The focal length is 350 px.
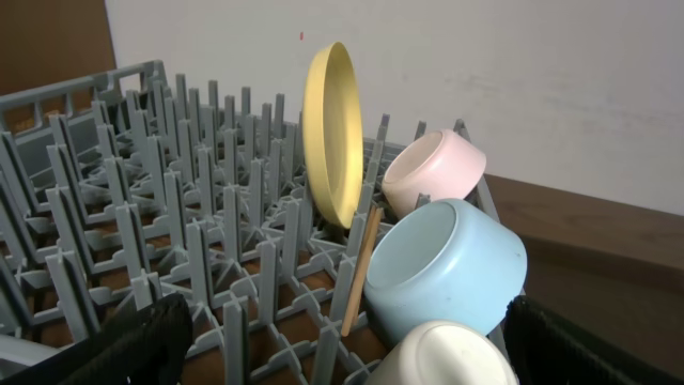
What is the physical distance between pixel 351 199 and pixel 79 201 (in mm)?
272

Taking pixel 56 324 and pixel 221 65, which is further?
pixel 221 65

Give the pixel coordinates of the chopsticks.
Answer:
(359,271)

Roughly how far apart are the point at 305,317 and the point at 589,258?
367 millimetres

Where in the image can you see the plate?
(328,135)

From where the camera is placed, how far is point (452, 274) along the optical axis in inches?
8.04

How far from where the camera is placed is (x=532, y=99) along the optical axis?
1.768 feet

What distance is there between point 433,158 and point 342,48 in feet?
0.466

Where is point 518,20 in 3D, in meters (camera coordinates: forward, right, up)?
(0.493, 0.249, 0.247)

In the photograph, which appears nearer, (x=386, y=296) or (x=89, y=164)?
(x=386, y=296)

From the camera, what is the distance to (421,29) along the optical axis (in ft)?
1.710

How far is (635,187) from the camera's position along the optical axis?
22.60 inches

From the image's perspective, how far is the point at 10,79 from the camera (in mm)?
472

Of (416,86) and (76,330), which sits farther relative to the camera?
(416,86)

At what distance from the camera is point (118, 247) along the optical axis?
1.058 ft

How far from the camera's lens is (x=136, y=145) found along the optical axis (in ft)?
1.508

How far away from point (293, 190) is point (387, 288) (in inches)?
8.82

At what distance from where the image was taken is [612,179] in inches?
22.61

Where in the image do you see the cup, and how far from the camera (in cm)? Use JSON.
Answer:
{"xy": [449, 358], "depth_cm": 16.1}

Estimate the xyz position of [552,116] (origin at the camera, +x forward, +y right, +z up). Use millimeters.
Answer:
(545, 327, 122)
